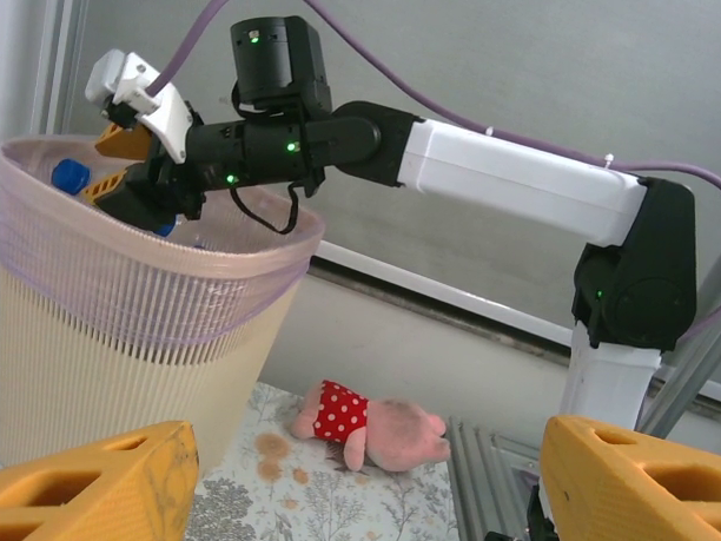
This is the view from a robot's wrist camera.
the point at (573,488) depth from viewpoint: 8.1 cm
the point at (407,376) depth (from camera): 84.1 cm
the point at (78,197) z-depth: 41.9 cm
depth reading for the point at (639,146): 68.0 cm
sensor-to-point at (129,15) distance: 65.0 cm
the point at (223,68) depth from viewpoint: 67.0 cm
depth at the point at (54,307): 33.3 cm
